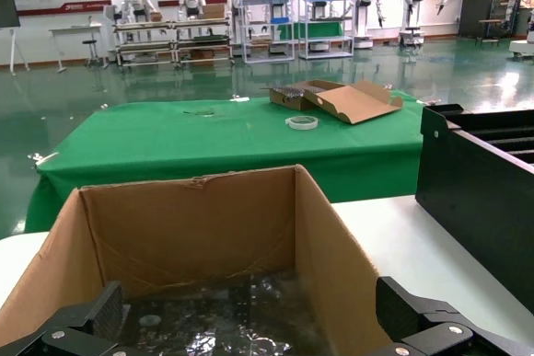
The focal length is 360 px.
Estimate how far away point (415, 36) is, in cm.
674.2
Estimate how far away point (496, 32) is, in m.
6.18
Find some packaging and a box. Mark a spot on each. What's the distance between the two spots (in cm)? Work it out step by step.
Packaging: pixel (299, 103), depth: about 120.5 cm
Box: pixel (154, 235), depth: about 40.4 cm
Difference in the image plane: about 37.6 cm
Depth difference = 120.5 - 40.4 = 80.1 cm
Total distance = sqrt(difference in the image plane^2 + depth difference^2) = sqrt(37.6^2 + 80.1^2) = 88.5 cm
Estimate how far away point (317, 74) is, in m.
5.45
